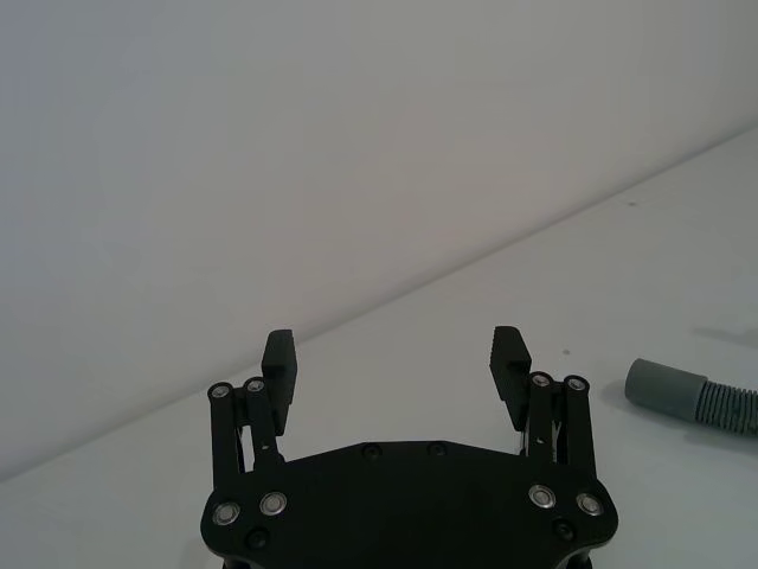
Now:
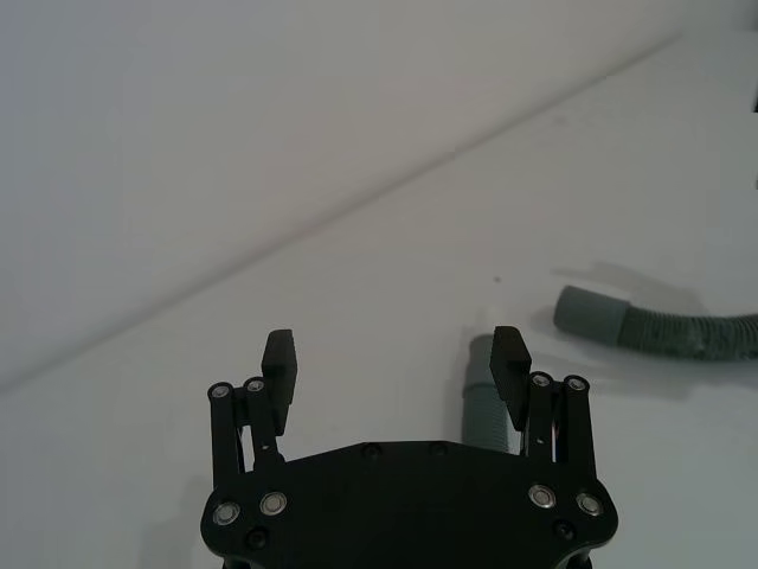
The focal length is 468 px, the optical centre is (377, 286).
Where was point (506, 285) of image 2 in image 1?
[574, 357]
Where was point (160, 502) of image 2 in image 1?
hidden
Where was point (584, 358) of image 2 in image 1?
[659, 434]
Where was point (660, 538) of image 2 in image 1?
out of view
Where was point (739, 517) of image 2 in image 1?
out of view
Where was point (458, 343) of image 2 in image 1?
hidden
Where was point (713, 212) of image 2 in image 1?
out of view
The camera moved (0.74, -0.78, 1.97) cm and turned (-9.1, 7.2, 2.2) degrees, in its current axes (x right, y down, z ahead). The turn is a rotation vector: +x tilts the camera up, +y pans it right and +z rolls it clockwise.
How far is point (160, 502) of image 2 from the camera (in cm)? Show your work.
In image 1: hidden, so can't triangulate
Depth by eye ≈ 22.3 cm
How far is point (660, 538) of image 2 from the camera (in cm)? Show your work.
In image 1: out of view, so can't triangulate
Depth by eye ≈ 20.0 cm
